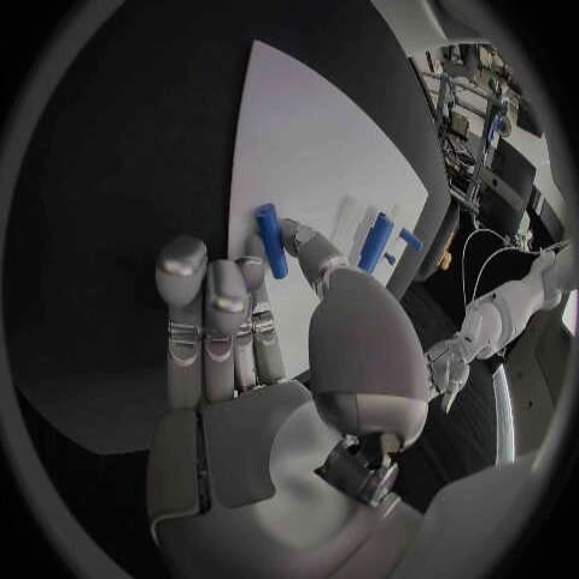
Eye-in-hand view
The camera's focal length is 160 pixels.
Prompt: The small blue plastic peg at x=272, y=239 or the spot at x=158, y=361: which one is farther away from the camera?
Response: the spot at x=158, y=361

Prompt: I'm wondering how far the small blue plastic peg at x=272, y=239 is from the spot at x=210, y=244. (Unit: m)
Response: It's about 0.045 m.

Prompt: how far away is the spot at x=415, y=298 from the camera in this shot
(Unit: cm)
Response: Roughly 175.5 cm from the viewpoint.

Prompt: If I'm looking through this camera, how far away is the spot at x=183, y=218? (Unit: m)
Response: 0.090 m or so.

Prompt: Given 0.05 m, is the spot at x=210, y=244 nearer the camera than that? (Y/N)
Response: N

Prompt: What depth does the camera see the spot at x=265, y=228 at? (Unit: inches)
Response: I'd say 4.2 in.

